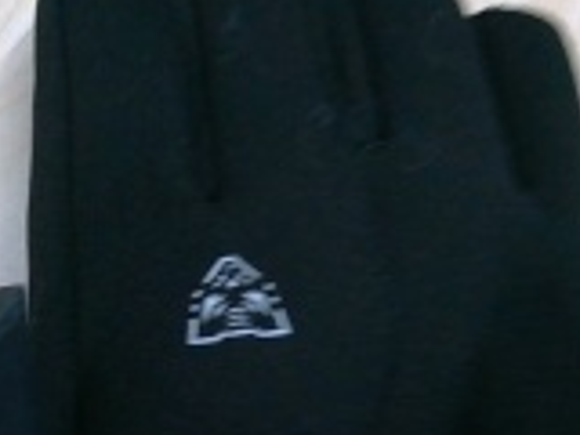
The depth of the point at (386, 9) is 0.177 meters.
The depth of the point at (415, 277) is 0.144 meters.
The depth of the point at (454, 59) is 0.172 meters.
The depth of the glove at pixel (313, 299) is 0.136 meters.
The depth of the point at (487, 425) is 0.128 meters.
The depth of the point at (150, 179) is 0.145 meters.
